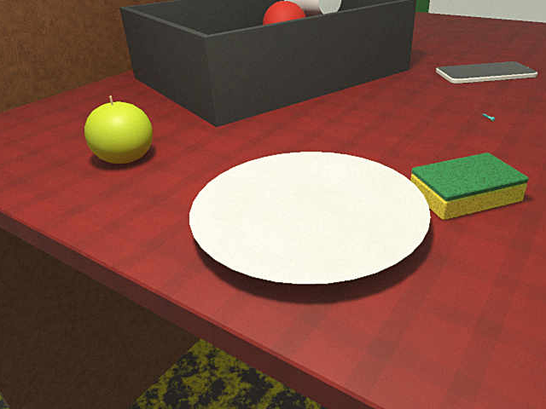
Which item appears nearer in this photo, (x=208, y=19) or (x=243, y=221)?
(x=243, y=221)

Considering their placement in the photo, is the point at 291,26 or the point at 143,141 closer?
the point at 143,141

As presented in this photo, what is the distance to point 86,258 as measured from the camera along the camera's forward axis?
0.420 metres

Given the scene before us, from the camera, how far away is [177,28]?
0.637m

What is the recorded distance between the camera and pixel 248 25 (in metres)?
0.935

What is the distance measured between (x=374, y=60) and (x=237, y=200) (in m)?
0.440

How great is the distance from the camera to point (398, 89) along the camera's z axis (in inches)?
29.33

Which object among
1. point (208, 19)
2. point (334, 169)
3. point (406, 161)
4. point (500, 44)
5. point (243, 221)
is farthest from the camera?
point (500, 44)

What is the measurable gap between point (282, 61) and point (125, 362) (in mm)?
932

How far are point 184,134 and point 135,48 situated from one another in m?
0.266

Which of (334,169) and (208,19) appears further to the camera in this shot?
(208,19)

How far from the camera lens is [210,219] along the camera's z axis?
0.428m

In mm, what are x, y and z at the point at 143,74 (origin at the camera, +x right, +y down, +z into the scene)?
(-222, -224, 812)

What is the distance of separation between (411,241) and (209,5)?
67.7cm

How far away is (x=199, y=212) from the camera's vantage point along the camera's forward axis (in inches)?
17.02

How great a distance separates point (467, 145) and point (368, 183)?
0.575ft

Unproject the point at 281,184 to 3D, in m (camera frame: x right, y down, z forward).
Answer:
(0.009, -0.021, 0.493)

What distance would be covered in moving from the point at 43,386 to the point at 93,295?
0.707 ft

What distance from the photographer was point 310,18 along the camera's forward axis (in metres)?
0.661

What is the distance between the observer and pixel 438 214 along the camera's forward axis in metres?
0.433

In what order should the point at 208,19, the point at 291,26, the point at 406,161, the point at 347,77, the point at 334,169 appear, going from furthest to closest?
the point at 208,19 → the point at 347,77 → the point at 291,26 → the point at 406,161 → the point at 334,169

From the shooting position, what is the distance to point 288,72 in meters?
0.680

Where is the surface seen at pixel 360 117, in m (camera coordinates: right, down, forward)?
(0.124, -0.124, 0.655)
